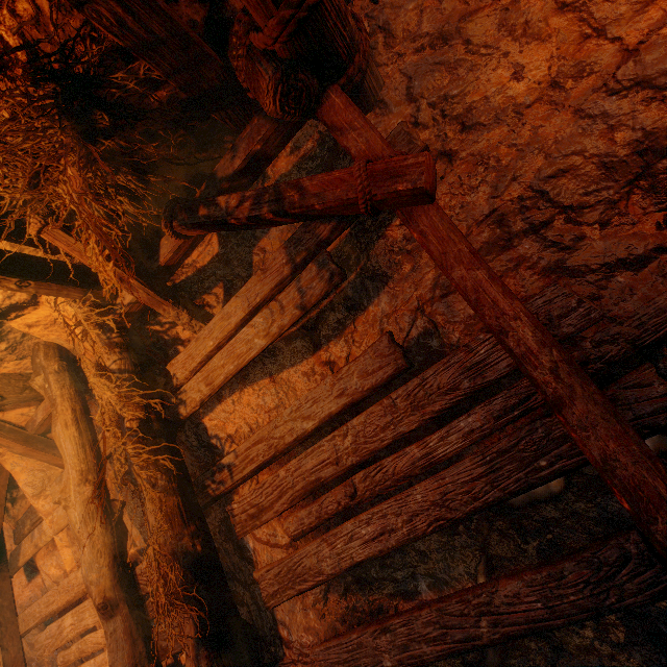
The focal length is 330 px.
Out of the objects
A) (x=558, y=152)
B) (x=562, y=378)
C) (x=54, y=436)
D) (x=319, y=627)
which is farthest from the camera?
(x=54, y=436)

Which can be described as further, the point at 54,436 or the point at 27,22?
the point at 54,436

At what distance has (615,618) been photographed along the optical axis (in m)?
1.75

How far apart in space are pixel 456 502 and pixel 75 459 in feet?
11.1

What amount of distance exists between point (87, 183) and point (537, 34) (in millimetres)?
2904

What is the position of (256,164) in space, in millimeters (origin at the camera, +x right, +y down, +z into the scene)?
(-535, -1182, 2328)

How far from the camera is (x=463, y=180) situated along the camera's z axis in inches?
81.0

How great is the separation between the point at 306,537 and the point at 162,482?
3.78ft

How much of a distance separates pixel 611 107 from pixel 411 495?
2327mm

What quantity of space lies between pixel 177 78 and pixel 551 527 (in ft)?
11.1

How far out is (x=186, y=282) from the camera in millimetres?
3275

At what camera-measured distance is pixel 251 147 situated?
2.24 m

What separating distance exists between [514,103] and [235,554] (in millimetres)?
3688

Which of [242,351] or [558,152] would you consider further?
[242,351]

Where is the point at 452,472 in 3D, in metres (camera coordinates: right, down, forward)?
(0.63, 0.73, 1.76)

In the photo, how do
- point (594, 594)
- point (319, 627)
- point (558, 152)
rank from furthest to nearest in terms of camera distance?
point (319, 627)
point (558, 152)
point (594, 594)

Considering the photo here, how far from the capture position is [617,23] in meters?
1.74

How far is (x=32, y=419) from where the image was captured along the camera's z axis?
370 cm

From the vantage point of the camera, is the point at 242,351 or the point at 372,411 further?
the point at 242,351

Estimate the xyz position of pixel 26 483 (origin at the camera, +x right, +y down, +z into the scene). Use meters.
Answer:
(-3.43, 1.67, 3.73)

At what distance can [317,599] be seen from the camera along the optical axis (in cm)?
218

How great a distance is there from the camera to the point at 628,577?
1384 millimetres

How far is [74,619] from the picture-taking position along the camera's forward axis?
11.2 ft
